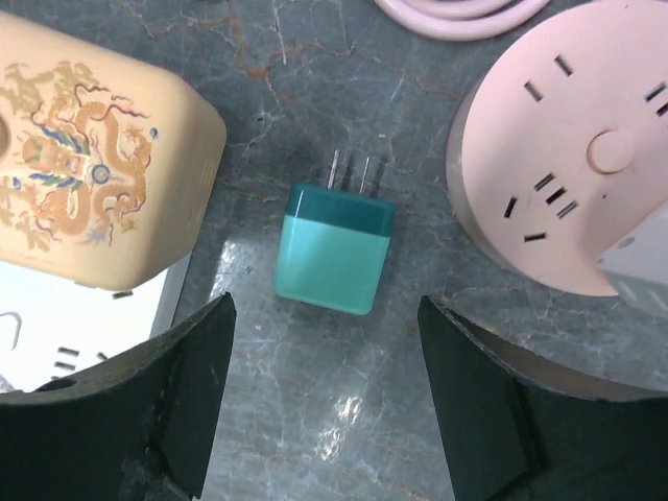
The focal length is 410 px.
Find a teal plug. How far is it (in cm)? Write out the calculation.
Position in the image: (337, 232)
Opposite edges: (284, 218), (388, 243)
Size in the image = √((388 − 284)² + (243 − 218)²) = 107 px
Physical size ≈ 4.0 cm
Depth = focal length × physical size ÷ size in the image = 410 × 4.0 ÷ 107 = 15.3 cm
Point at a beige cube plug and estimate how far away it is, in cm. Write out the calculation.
Position in the image: (112, 146)
Opposite edges: (55, 273), (119, 54)
Size in the image = √((119 − 55)² + (273 − 54)²) = 228 px
Physical size ≈ 5.5 cm
Depth = focal length × physical size ÷ size in the image = 410 × 5.5 ÷ 228 = 9.9 cm
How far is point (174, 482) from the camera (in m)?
0.096
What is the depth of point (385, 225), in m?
0.152
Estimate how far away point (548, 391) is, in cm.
6.6
